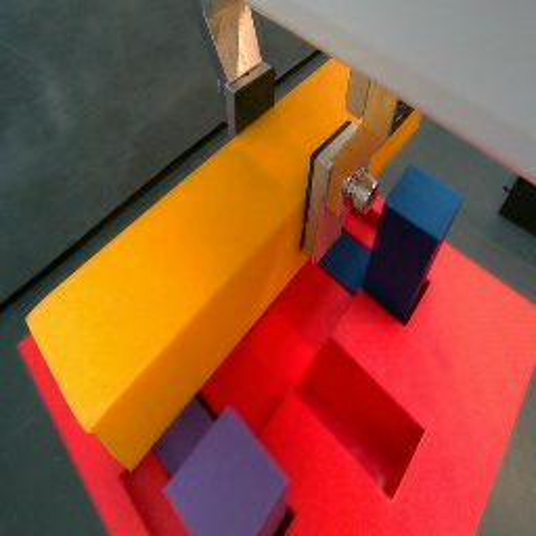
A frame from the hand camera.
[request] What width must the gripper clear to close on the blue post near (409,243)?
[reply] 3.0 centimeters
[request] Which of the purple post near (227,478) and the blue post near (409,243) is the camera farther from?
[reply] the blue post
